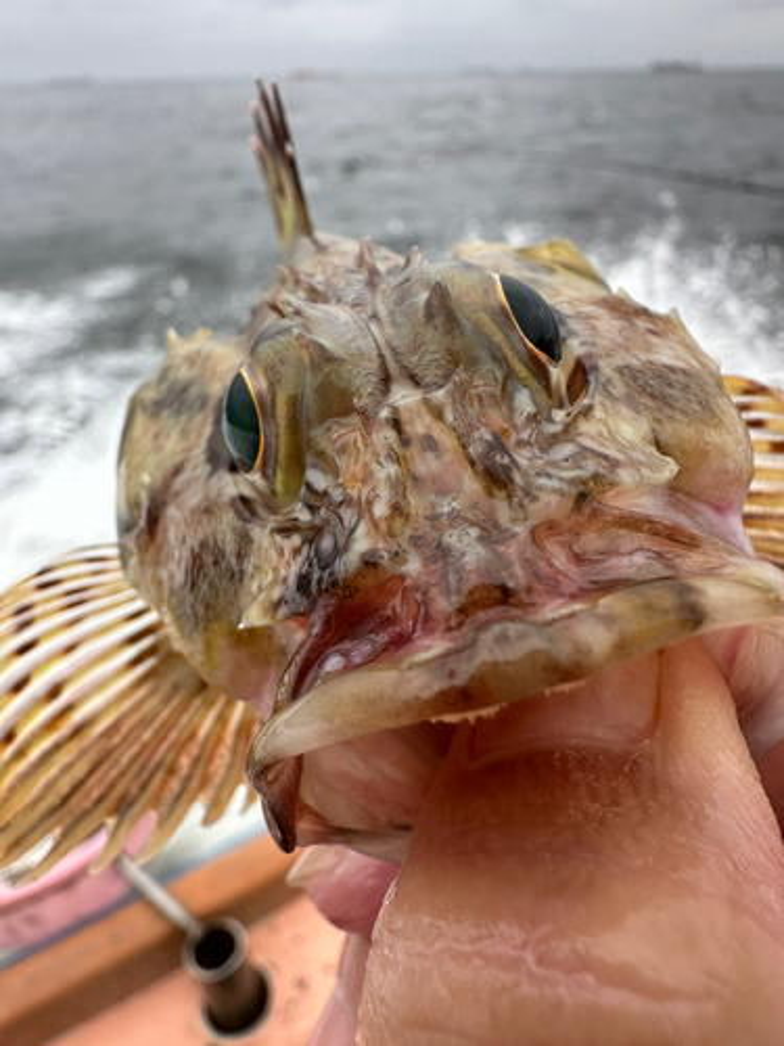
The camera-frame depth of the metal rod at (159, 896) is 28 in.
